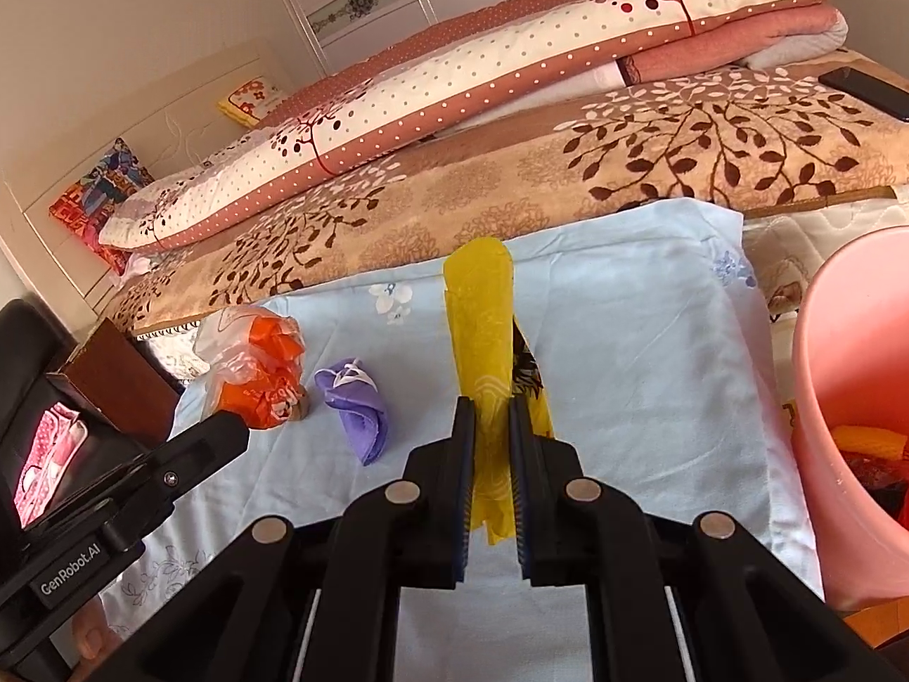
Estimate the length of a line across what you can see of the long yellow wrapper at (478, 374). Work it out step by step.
Physical span ≈ 8.9 cm
Edges: (477, 239), (481, 524)
Span in pixels = √((481 - 477)² + (524 - 239)²) = 285 px
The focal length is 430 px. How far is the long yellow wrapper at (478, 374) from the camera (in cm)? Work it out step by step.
Depth = focal length × physical span / span in pixels = 430 × 8.9 / 285 = 13.4 cm
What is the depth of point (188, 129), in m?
1.421
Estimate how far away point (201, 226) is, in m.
0.817
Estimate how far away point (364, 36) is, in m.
2.320
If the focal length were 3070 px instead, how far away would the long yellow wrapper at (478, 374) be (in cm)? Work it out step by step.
Depth = focal length × physical span / span in pixels = 3070 × 8.9 / 285 = 95.9 cm
